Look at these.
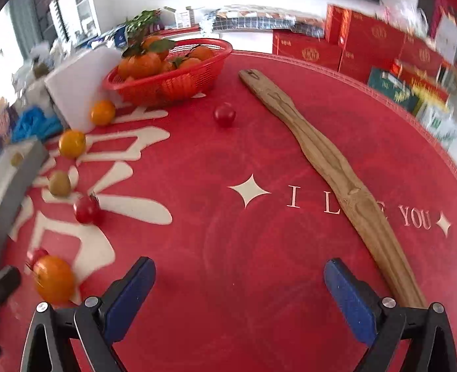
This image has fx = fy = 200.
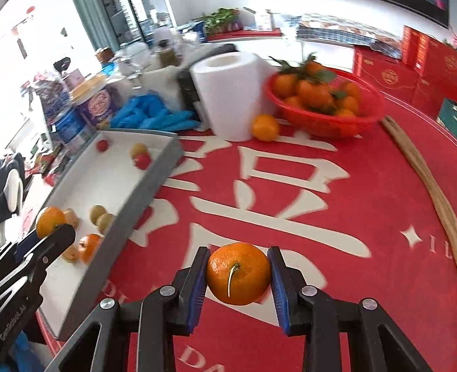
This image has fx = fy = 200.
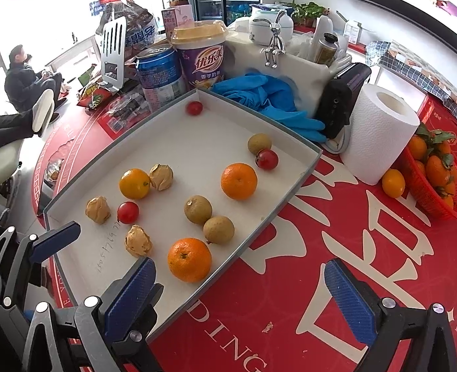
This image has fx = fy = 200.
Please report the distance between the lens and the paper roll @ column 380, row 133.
Along the camera's viewing axis, the paper roll @ column 380, row 133 is 161 mm out.
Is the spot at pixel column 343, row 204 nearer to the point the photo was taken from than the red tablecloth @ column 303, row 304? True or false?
False
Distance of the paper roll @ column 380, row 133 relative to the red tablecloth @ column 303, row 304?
Between the red tablecloth @ column 303, row 304 and the paper roll @ column 380, row 133, the distance is 184 mm.
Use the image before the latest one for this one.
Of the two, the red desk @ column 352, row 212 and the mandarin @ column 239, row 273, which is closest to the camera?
Comparing how far the red desk @ column 352, row 212 and the mandarin @ column 239, row 273 are from the camera, the nearer is the mandarin.
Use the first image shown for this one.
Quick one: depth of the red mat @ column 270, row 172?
The image puts the red mat @ column 270, row 172 at a depth of 151 mm.
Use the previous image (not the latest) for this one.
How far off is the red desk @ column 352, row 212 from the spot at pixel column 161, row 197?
The 3D distance between the spot at pixel column 161, row 197 and the red desk @ column 352, row 212 comes to 208 mm.
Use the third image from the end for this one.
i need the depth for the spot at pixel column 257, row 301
The estimated depth of the spot at pixel column 257, row 301 from the camera is 99 mm.
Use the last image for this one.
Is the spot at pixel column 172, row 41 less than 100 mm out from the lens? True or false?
False
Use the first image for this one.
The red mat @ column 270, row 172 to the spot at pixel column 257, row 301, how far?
The Euclidean distance from the red mat @ column 270, row 172 to the spot at pixel column 257, row 301 measures 92 mm.
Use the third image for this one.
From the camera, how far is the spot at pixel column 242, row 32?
Along the camera's viewing axis, the spot at pixel column 242, row 32 is 270 mm out.
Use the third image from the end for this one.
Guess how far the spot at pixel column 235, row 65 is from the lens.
The image puts the spot at pixel column 235, row 65 at a depth of 285 mm.
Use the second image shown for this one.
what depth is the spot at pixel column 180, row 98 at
The depth of the spot at pixel column 180, row 98 is 284 mm.
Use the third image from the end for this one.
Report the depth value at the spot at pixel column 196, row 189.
Along the camera's viewing axis, the spot at pixel column 196, row 189 is 147 mm out.
